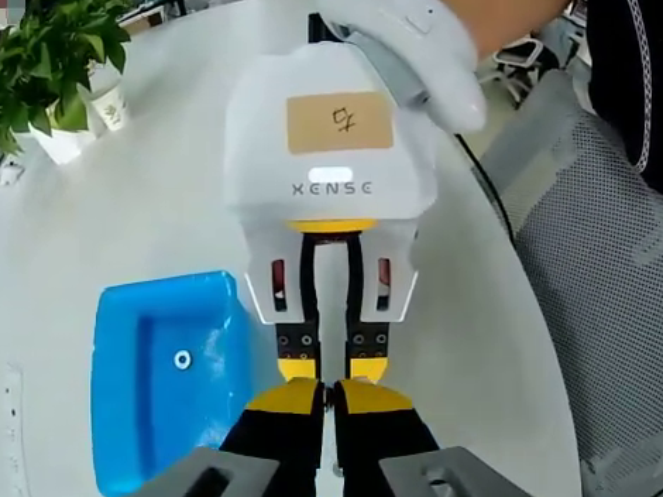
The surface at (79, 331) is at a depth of 21.7cm.
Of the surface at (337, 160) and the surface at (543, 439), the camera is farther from the surface at (543, 439).
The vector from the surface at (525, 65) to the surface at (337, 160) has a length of 227.3cm.
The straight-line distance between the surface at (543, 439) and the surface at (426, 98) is 26.1cm.
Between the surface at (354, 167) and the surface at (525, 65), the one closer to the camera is the surface at (354, 167).
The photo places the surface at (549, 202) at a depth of 25.6cm.
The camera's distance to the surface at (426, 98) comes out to 7.3cm.
